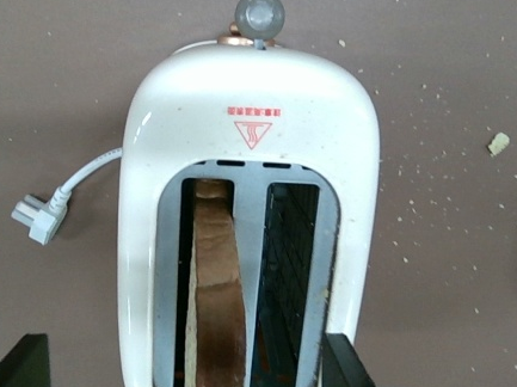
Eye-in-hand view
**Question:** how much do we translate the arm in the plane normal to the approach direction to target the toaster at (x=247, y=104)
Report lengths in mm.
**Answer:** Just 24 mm to the right and 87 mm up.

**Question:** How far should the end effector advance along its axis to be level with the toaster at (x=247, y=104), in mm?
**Answer:** 52 mm.

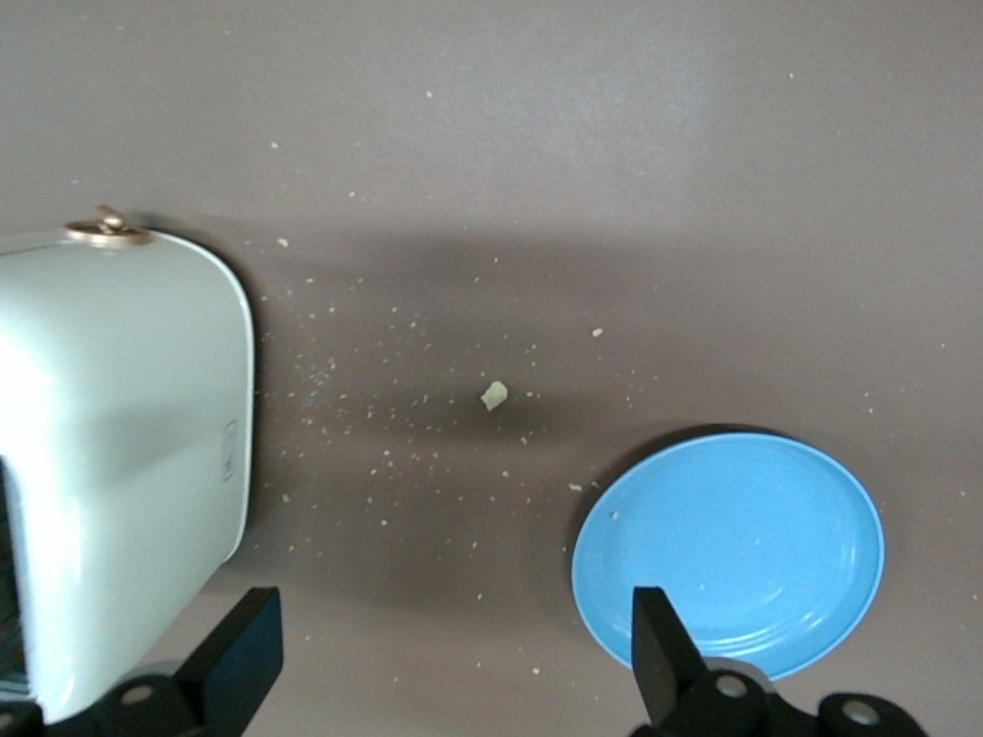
**Question:** how much do we translate the arm in the plane normal to the approach direction to target the pale toaster-like box at (x=106, y=461)
Report lengths in mm.
**Answer:** Just 152 mm to the left and 19 mm up.

**Question:** How far should the end effector advance along its axis to be level with the pale toaster-like box at (x=106, y=461), in mm?
**Answer:** 83 mm.

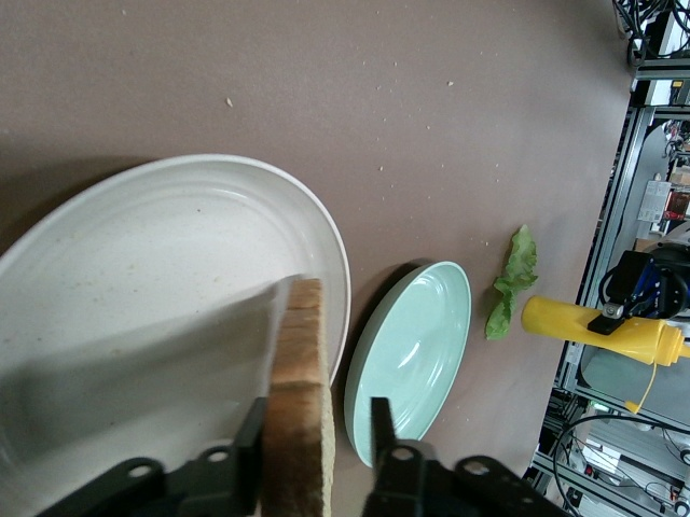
**Question:** how much do we translate the arm in the plane normal to the approach direction to target the slice at (x=299, y=414)
Report lengths in mm.
**Answer:** Just 6 mm to the left and 16 mm up.

